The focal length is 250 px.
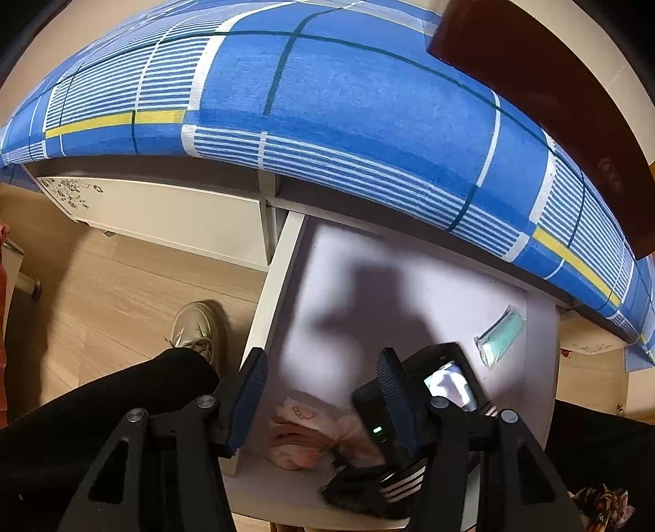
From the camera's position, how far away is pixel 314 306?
0.302 metres

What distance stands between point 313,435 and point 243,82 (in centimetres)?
27.7

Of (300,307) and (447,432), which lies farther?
(300,307)

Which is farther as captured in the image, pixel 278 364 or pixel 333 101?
pixel 278 364

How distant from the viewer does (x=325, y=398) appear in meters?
0.273

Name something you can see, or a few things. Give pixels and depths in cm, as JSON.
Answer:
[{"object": "blue plaid cover", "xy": [348, 123], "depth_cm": 8.1}, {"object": "teal packet", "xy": [502, 336], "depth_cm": 30.6}]

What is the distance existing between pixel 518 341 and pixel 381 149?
1.395 feet

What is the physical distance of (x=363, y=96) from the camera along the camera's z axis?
72 mm

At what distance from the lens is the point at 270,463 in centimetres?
21.7

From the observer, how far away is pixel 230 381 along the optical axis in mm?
86

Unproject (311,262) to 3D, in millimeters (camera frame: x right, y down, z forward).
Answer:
(-15, -26, 316)

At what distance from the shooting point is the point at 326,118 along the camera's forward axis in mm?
81

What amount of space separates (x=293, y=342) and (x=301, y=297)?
55mm

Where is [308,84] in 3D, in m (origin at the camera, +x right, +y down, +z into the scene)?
(-0.005, -0.073, 0.071)

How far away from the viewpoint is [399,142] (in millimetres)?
83

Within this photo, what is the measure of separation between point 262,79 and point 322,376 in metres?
0.281

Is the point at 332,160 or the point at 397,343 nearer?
the point at 332,160

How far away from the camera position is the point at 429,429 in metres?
0.061
